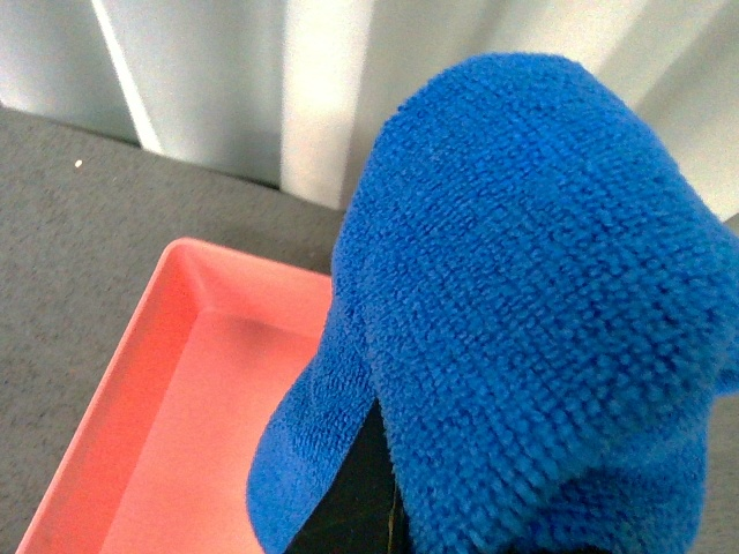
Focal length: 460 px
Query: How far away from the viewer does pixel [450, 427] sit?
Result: It's 6.3 cm away.
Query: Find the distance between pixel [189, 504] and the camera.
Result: Roughly 35.3 cm from the viewpoint.
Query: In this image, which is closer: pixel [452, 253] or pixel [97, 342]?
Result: Pixel [452, 253], by the look of it.
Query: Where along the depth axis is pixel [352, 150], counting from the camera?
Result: About 39.7 cm from the camera.
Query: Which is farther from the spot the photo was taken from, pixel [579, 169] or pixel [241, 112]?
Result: pixel [241, 112]
